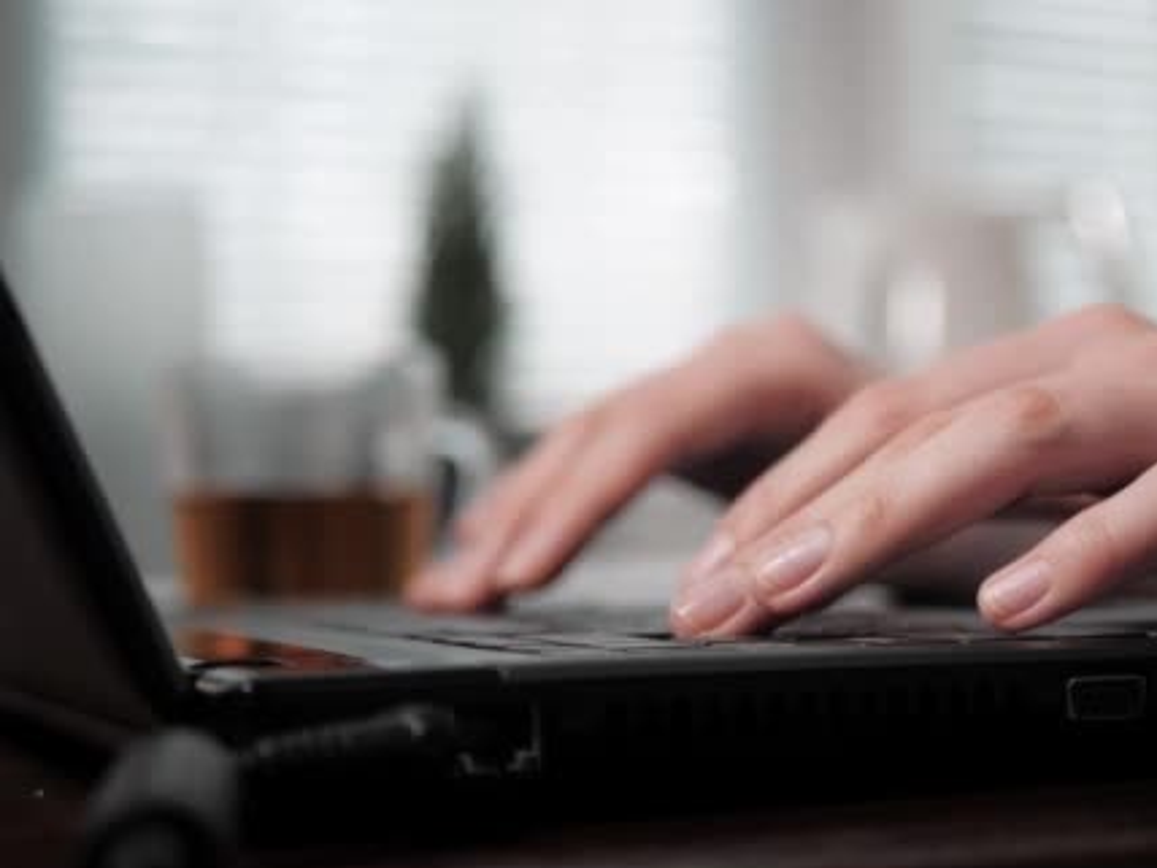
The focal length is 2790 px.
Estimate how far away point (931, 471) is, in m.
0.538
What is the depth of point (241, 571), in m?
1.011
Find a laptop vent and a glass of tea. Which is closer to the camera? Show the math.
Laptop vent: pixel (815, 707), depth ≈ 46.1 cm
Glass of tea: pixel (312, 477), depth ≈ 102.6 cm
Comparison: 46.1 < 102.6
Closer: laptop vent
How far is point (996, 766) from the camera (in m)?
0.483
